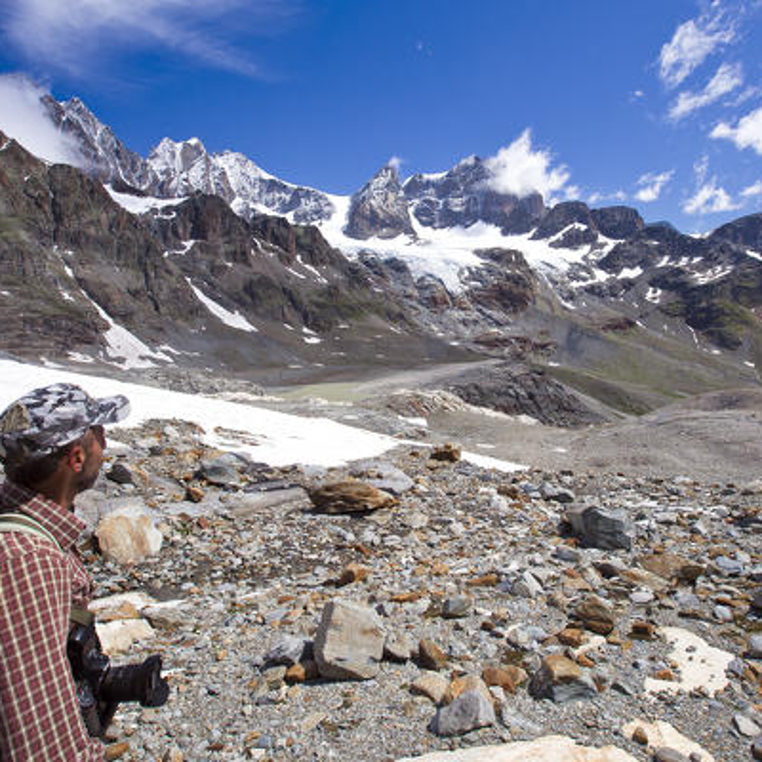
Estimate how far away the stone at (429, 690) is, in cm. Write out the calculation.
Edges: (412, 680), (446, 697)
Real size: about 32.3 cm
Size in pixels = sqrt((446 - 412)^2 + (697 - 680)^2) = 38 px
Focal length: about 550 px
Distance = focal length * real size / size in pixels = 550 * 32.3 / 38 = 467.5 cm
